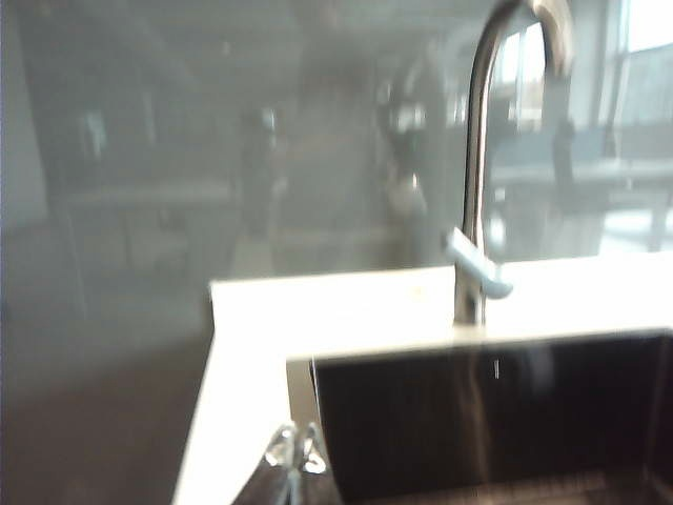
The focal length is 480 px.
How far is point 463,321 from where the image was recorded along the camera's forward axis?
61.1 centimetres

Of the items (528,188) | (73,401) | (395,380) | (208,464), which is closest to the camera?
(208,464)

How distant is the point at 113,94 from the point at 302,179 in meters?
0.240

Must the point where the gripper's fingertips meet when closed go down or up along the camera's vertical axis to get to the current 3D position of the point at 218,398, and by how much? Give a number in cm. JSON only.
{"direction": "down", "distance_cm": 9.6}

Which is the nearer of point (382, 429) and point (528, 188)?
point (382, 429)

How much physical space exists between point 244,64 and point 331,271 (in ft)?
0.933

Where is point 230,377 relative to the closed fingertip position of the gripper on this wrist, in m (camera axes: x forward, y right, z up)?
(0.390, -0.107, -0.087)

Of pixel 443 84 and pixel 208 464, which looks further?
pixel 443 84

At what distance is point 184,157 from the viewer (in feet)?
1.926

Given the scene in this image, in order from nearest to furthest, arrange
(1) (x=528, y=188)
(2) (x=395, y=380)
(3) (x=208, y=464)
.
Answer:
(3) (x=208, y=464), (2) (x=395, y=380), (1) (x=528, y=188)

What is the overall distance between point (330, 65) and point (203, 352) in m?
0.407

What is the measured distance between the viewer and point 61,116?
0.551 meters

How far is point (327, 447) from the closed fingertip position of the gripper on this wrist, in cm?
47.5

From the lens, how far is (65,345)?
60.1 cm

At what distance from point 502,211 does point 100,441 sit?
0.633m

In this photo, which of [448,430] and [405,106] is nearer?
[448,430]

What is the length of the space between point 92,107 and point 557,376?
630 millimetres

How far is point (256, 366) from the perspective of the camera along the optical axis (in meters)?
0.509

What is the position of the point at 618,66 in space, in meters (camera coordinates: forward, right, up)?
(0.671, 0.383, 0.262)

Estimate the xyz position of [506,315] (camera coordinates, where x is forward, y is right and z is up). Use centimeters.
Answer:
(66.8, 22.4, -8.6)

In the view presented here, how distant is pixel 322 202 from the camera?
24.99 inches

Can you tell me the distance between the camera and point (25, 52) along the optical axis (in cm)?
53.2

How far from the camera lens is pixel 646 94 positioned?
68.5 cm

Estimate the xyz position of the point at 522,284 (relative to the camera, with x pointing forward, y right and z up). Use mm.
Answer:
(700, 258, -45)

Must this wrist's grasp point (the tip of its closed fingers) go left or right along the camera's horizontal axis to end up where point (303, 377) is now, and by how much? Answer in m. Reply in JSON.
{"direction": "left", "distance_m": 0.033}

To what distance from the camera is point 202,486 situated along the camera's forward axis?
1.069 ft

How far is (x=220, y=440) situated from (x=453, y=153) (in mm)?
465
